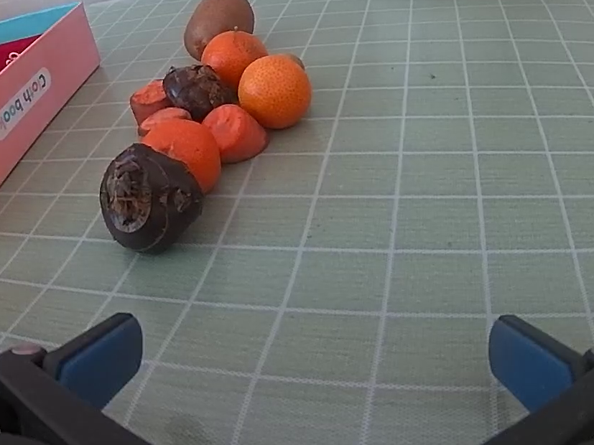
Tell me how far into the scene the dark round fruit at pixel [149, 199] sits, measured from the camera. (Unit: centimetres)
20.2
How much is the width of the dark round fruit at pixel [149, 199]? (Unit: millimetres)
41
